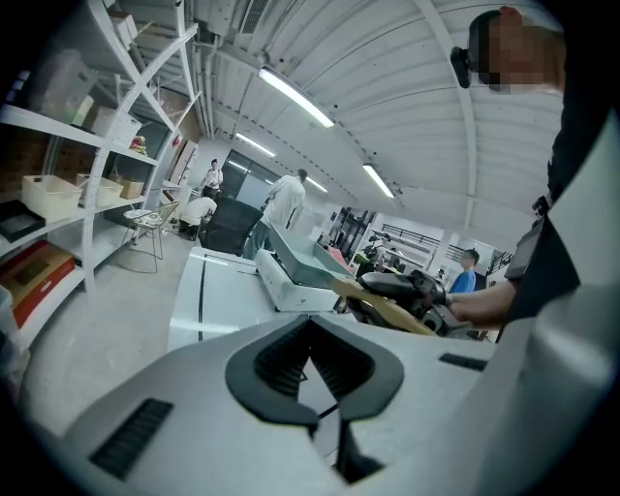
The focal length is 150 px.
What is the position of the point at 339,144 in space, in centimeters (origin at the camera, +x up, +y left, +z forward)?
(216.2, -65.8, 267.9)

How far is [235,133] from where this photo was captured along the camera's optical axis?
355.3 centimetres

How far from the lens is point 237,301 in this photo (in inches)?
12.01

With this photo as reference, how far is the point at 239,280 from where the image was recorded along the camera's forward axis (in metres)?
0.391

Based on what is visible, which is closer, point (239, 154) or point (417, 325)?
point (417, 325)

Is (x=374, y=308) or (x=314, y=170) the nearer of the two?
(x=374, y=308)

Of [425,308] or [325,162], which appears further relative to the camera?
[325,162]

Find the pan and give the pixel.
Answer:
[296, 255]

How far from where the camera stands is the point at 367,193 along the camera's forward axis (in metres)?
4.302

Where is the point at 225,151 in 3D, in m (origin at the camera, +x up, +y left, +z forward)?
(3.201, 2.770, 3.988)

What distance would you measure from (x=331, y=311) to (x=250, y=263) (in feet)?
1.132

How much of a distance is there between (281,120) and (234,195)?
307.5 centimetres

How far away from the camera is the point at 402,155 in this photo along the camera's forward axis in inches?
82.51

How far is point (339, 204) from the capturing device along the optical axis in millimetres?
4765

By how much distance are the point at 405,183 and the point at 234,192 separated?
16.904ft

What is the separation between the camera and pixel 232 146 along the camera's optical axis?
13.382 feet

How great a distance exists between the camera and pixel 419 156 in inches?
73.71

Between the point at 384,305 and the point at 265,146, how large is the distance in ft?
15.407
